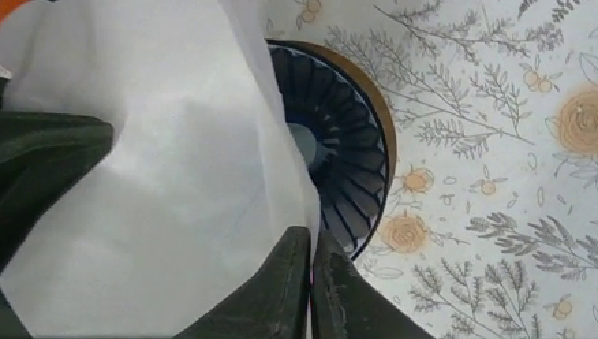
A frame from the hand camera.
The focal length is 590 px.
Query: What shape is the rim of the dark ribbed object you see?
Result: Its rim looks round, though part of it is hidden.
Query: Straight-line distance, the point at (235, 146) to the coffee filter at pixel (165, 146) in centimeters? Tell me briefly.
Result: About 2.0 cm, straight-line.
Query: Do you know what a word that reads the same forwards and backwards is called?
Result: It is called a palindrome.
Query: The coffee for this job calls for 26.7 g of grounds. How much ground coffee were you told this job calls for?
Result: 26.7 g
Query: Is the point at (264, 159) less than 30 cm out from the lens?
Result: Yes
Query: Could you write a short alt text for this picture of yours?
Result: A white sheet by a robot's gripper partly hides a dark ribbed round object on a botanical-print surface.
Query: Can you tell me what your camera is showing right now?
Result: I see a large white, paper-like sheet near my dark gripper fingers, partly covering a dark blue ribbed round object on a surface printed with plants and flowers.
